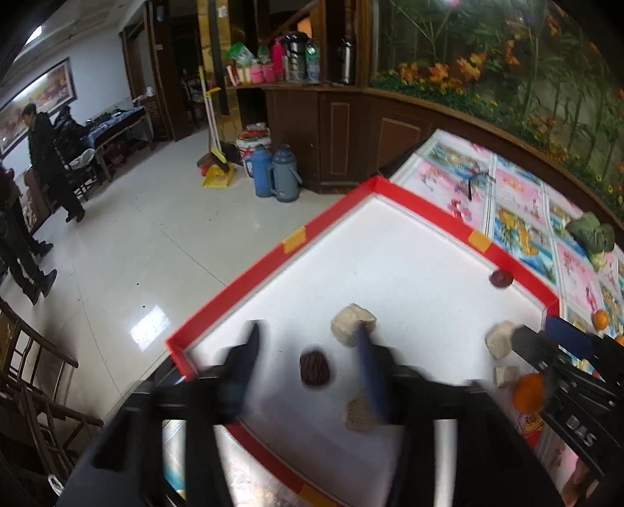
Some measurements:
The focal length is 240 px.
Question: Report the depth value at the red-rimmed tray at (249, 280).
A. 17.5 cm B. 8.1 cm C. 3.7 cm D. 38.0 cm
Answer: A. 17.5 cm

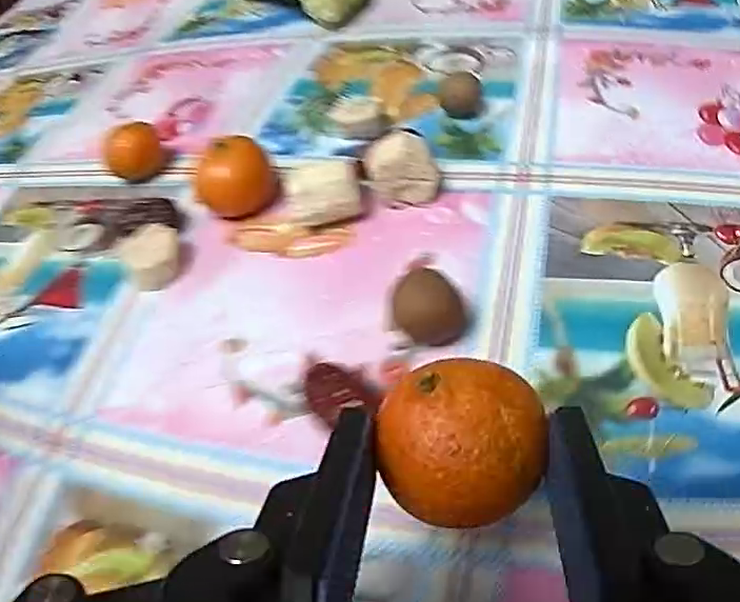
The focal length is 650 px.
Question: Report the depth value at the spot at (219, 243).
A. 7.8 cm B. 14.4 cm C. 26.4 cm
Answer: C. 26.4 cm

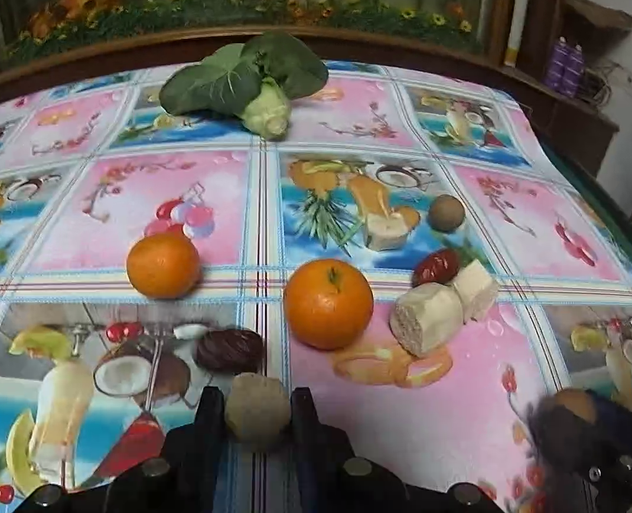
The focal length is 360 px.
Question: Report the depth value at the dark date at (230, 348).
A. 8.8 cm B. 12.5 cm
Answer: B. 12.5 cm

